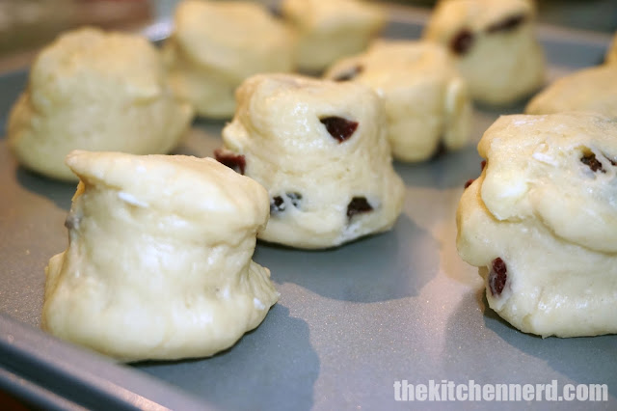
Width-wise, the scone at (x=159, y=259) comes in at 5.7 centimeters.
